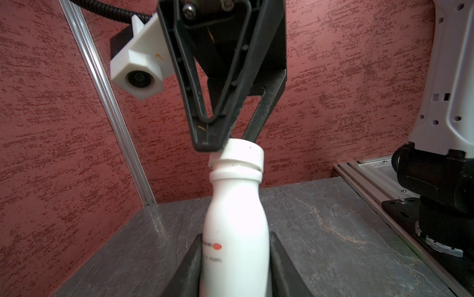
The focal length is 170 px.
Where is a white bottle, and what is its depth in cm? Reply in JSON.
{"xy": [236, 213], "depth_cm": 7.4}
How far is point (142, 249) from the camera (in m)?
0.426
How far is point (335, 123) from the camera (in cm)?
53.3
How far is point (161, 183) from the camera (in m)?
0.690
